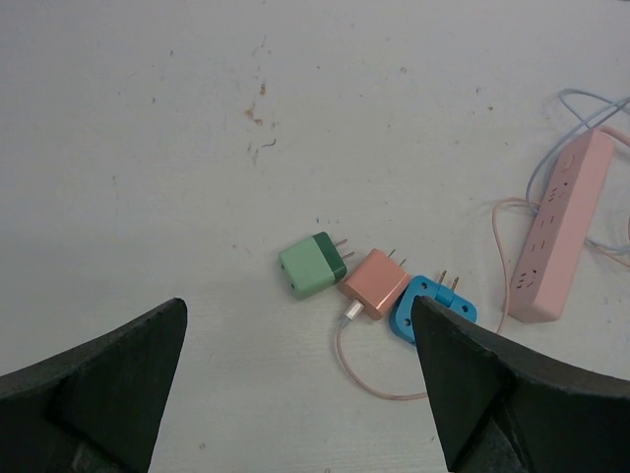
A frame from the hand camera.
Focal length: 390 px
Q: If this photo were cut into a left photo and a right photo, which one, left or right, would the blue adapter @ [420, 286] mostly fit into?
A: right
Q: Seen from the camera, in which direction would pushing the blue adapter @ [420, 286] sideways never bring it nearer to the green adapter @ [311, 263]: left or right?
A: right
